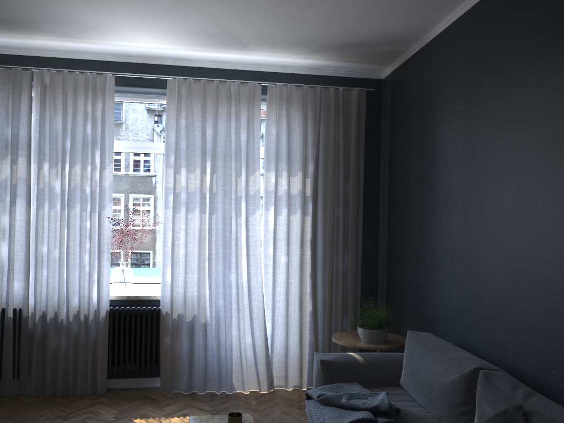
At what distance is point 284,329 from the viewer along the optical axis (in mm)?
4466

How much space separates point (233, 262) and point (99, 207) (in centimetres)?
125

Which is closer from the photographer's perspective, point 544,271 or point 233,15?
point 544,271

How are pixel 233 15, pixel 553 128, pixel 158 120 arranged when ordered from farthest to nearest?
pixel 158 120 > pixel 233 15 > pixel 553 128

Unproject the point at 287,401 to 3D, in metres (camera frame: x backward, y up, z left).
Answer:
(-4.14, -1.55, -0.04)

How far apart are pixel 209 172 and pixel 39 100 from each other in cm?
152

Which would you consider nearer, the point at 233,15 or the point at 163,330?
the point at 233,15

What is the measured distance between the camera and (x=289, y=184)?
4441mm

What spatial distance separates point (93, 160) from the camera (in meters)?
4.18

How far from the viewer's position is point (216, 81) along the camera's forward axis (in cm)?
434

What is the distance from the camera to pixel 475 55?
312 cm

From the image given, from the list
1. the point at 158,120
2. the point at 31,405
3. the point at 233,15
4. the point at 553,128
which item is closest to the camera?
the point at 553,128

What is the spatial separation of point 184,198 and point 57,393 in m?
1.96

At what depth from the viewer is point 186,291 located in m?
4.29

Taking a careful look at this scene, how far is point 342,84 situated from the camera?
4.74 meters

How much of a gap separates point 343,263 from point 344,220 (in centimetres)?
40

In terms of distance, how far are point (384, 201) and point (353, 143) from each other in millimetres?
637

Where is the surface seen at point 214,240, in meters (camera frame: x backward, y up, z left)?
(-4.33, -0.19, 0.60)

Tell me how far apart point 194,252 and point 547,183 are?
2.88m

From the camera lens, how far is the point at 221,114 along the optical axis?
439cm

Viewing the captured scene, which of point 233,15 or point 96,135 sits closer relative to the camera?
point 233,15

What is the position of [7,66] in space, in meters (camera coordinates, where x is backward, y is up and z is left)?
(-4.11, 1.28, 2.30)

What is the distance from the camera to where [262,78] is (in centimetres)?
462
